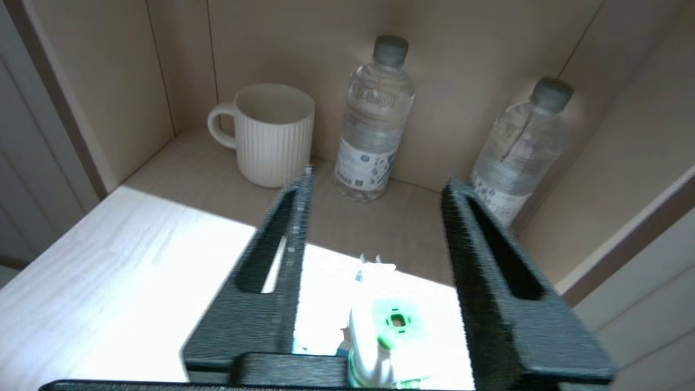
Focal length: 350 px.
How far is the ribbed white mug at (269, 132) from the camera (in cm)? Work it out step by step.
Actual size ≈ 11.1 cm
Edges: (236, 155), (314, 102)
Apparent size = √((314 - 236)² + (155 - 102)²) = 94 px
Depth = focal length · actual size / apparent size = 350 · 11.1 / 94 = 41.3 cm
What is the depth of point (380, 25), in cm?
35.2
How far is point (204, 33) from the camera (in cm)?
40.5
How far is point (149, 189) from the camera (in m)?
0.403
